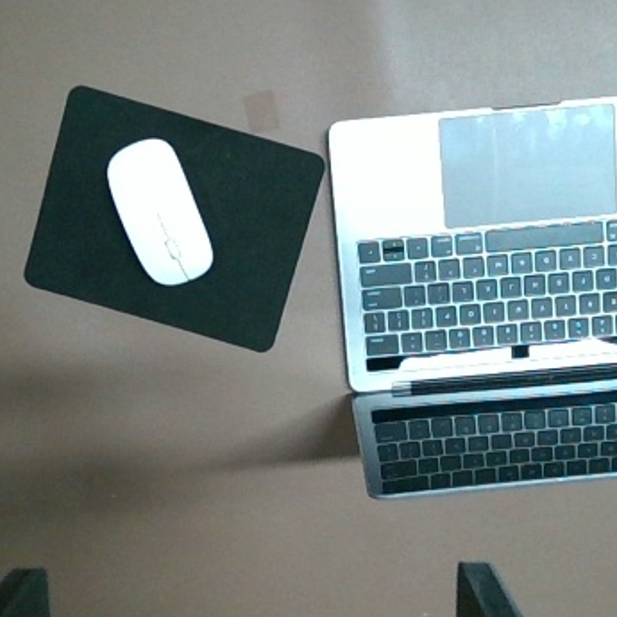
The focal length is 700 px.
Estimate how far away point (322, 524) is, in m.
0.575
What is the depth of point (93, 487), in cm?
57.3
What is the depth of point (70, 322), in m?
0.555
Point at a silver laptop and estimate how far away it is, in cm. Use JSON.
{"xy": [542, 244], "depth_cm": 53.5}
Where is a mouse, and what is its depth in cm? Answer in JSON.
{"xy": [154, 199], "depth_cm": 52.0}
